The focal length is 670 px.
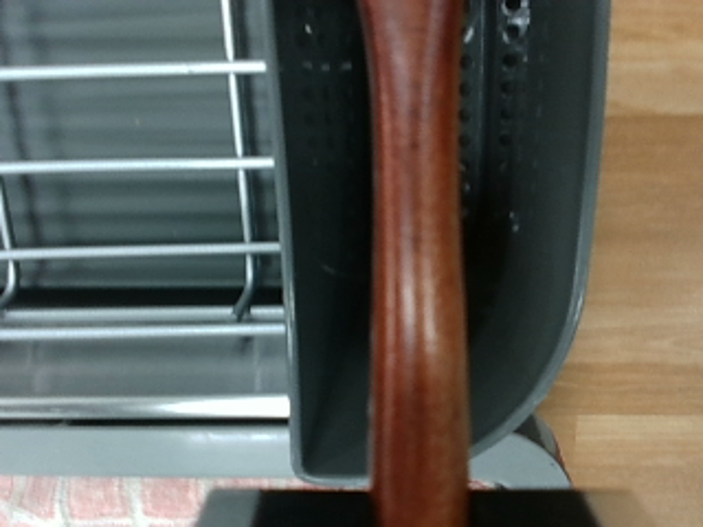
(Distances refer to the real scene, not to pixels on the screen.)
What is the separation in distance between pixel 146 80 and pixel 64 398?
11.3 centimetres

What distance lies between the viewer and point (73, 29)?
22.8 centimetres

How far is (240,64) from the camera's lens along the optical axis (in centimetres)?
21.2

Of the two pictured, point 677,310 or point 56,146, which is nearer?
point 56,146

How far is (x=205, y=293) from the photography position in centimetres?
24.3

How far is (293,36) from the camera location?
0.121m

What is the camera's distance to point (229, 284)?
247 mm

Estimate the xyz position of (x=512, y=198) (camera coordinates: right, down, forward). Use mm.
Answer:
(41, -17, 183)

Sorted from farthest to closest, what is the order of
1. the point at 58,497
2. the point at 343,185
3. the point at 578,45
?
the point at 58,497 > the point at 343,185 > the point at 578,45

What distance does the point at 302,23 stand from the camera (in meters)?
0.127

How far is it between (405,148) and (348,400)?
90 millimetres

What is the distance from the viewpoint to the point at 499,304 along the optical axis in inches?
6.62

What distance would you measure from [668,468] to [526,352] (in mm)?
219

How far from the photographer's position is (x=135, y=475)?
18.1cm

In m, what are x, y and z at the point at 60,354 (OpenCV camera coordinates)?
(-0.090, 0.028, 0.201)

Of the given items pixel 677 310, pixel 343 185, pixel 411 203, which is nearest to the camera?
pixel 411 203

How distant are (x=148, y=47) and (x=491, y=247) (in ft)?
0.436

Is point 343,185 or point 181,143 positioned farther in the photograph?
point 181,143

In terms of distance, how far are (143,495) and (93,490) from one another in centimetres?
1.5

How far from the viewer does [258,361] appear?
0.190m

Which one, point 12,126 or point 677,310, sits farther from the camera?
point 677,310

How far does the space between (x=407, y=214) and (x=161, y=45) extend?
0.572 ft

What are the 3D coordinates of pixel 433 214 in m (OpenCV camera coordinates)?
(0.009, -0.006, 0.084)
